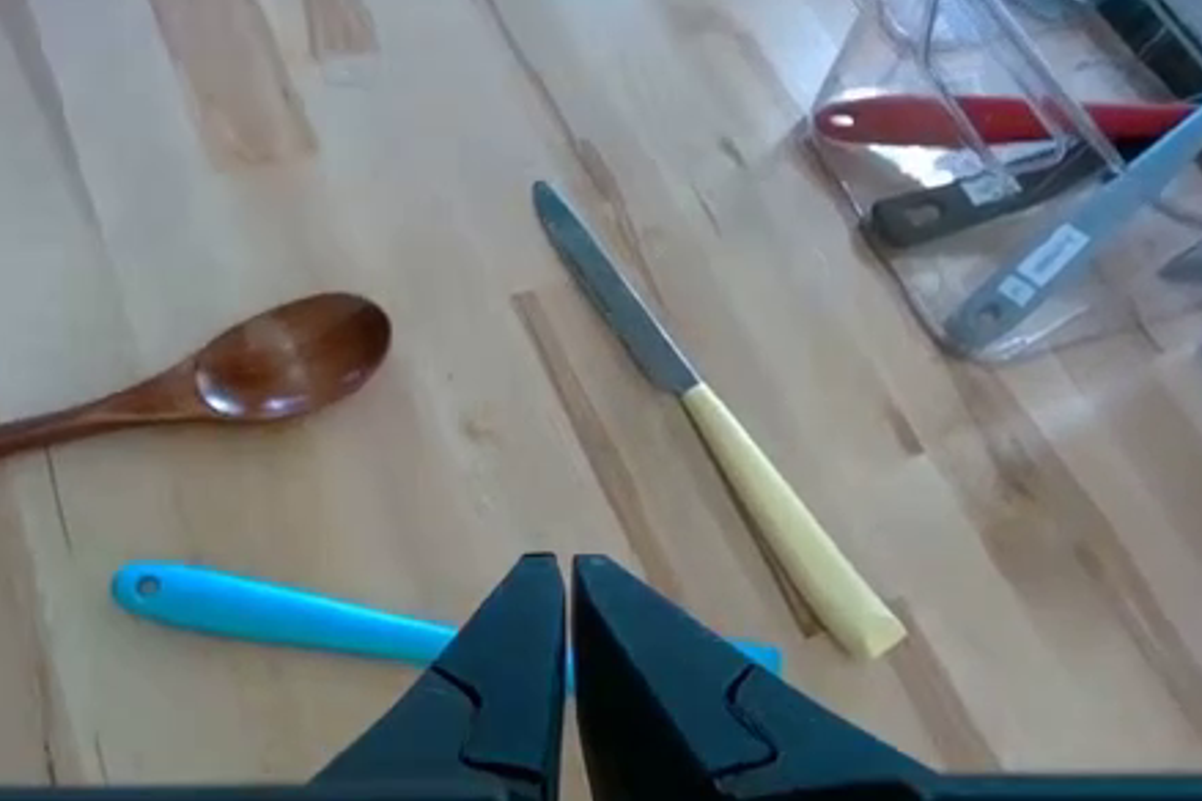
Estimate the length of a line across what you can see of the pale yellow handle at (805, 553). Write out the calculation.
Actual span ≈ 11.0 cm
Endpoints: (680, 398), (885, 652)
Span in the image = √((885 - 680)² + (652 - 398)²) = 326 px
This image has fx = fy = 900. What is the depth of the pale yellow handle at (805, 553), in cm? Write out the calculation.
Distance from the camera = focal length · actual span / span in the image = 900 · 11.0 / 326 = 30.4 cm
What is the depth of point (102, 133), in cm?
32.8
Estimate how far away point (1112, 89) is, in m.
0.464
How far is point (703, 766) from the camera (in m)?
0.062
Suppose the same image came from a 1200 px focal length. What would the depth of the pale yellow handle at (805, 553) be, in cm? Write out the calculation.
Distance from the camera = focal length · actual span / span in the image = 1200 · 11.0 / 326 = 40.5 cm
